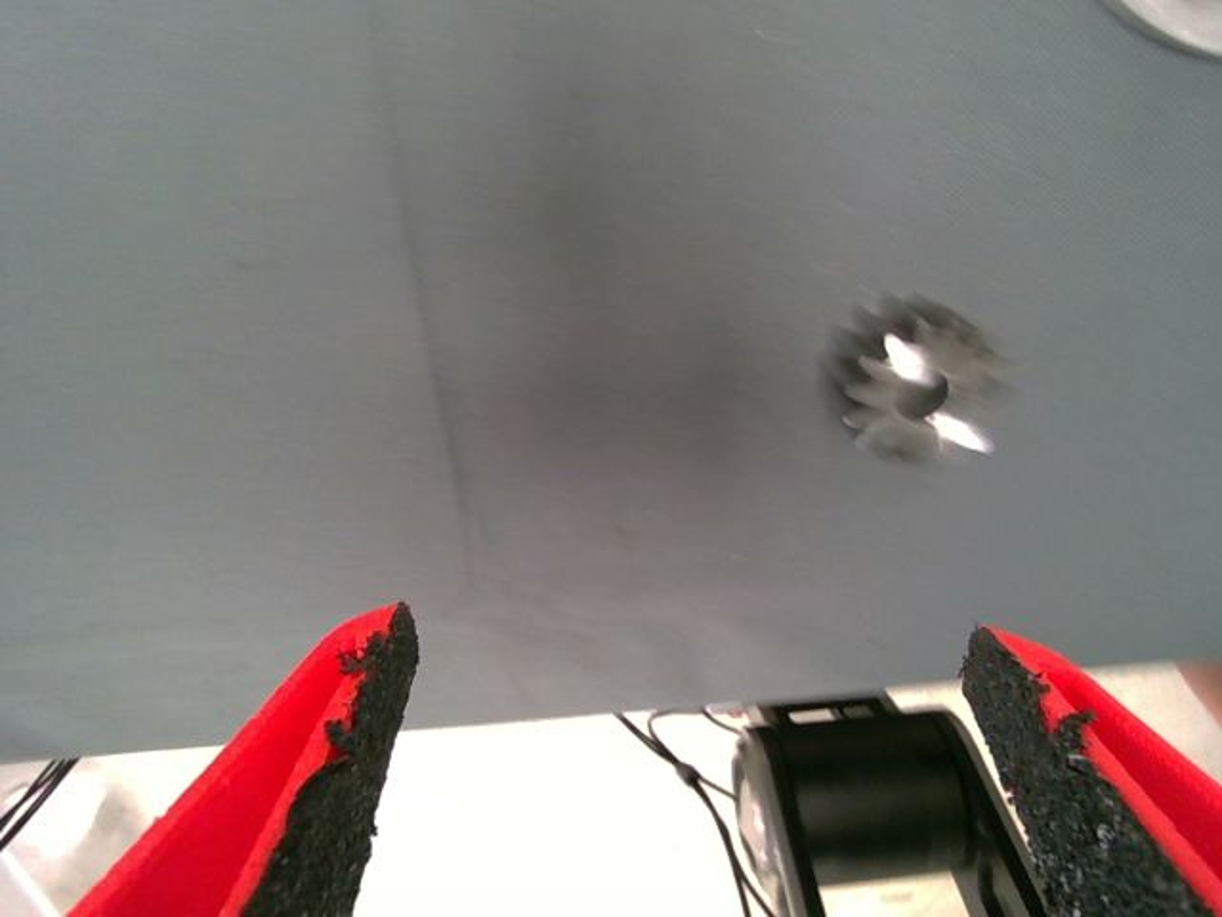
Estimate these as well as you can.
Prompt: Teleop here, how wide is the small silvery planetary gear seen at column 919, row 367 so I can set the jaws? Report lengths in cm. Number only.
Response: 4.7

